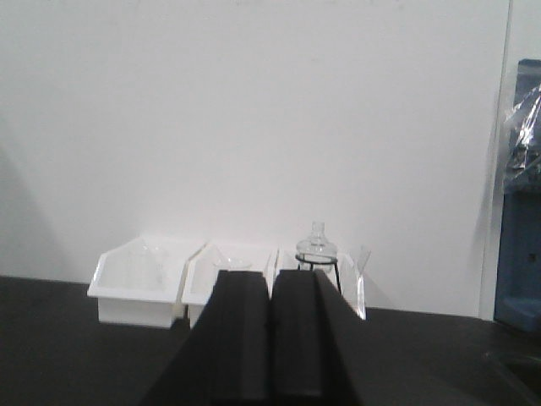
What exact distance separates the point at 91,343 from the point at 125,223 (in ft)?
1.12

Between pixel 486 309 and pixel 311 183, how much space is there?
0.47 metres

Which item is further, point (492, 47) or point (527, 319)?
point (492, 47)

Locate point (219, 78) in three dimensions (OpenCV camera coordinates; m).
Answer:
(-0.112, -0.245, 0.923)

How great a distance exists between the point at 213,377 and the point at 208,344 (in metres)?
0.01

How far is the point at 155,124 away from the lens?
3.070 ft

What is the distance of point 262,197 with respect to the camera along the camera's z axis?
3.068 feet

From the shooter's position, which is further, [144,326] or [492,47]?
[492,47]

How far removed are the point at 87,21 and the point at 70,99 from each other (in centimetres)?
17.4

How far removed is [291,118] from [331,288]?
83.7cm

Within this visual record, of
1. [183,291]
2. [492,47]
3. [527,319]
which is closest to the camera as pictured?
[183,291]

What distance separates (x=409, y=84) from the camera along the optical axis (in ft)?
2.98

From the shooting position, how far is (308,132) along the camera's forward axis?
92.3 centimetres

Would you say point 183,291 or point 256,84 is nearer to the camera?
point 183,291

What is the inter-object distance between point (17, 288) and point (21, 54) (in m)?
0.51

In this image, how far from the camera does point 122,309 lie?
0.73m

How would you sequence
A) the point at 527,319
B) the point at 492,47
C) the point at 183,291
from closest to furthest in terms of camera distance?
the point at 183,291, the point at 527,319, the point at 492,47

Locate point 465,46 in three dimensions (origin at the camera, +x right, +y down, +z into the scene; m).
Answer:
(0.414, -0.305, 0.900)

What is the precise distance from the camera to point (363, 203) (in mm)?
927

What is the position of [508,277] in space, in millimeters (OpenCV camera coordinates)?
(503, 185, 894)

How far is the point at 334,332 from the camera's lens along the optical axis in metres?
0.08

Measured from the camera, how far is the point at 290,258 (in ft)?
2.96

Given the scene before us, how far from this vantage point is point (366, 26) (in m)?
0.90
